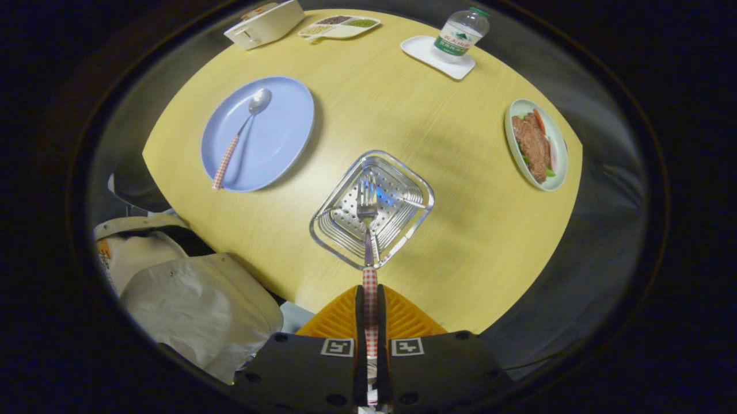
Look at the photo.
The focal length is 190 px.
Work out how far the blue plate at x=282, y=133 is from the camera's viewpoint. Measure in cm. Reply in plain English.
Answer: That's 23.2 cm.
Please tell me the depth of the round table at x=402, y=103 as seen from the camera. Measure in cm. Reply in plain English.
Answer: Its depth is about 23.5 cm.
Relative to the camera, is the spoon at x=239, y=135 farther off than the surface at x=473, y=337?
Answer: yes
Is it the surface at x=296, y=341 or the surface at x=397, y=278 that's closer to the camera? Reply in plain English.
Answer: The surface at x=296, y=341 is nearer the lens.
Estimate the distance between the camera and the surface at x=219, y=270. Measure in cm. Reply in plain English.
Answer: Around 21.6 cm.
Straight-line distance, the spoon at x=239, y=135 to the blue plate at x=282, y=133 in cm? Reply in plain English.
Answer: Close to 8.7 cm.
What's the camera depth reading for the surface at x=458, y=155 in cm? Reply in plain English.
Answer: Roughly 24.9 cm from the viewpoint.
